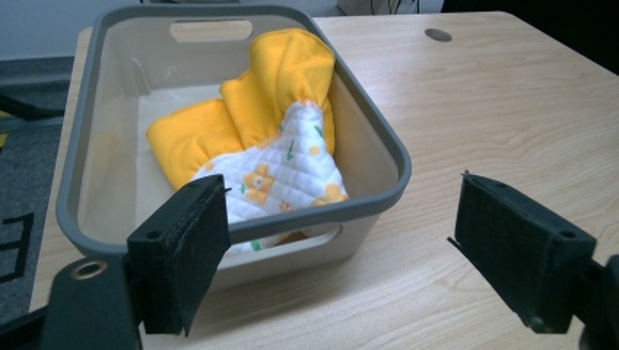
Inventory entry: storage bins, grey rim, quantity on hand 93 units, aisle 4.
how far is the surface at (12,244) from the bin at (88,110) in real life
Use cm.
89.7

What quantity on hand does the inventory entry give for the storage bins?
93 units.

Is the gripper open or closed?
It is open.

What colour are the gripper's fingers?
Black.

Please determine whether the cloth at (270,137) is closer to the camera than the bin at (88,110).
No.

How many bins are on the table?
There is one bin on the table.

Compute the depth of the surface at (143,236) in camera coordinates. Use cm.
6.4

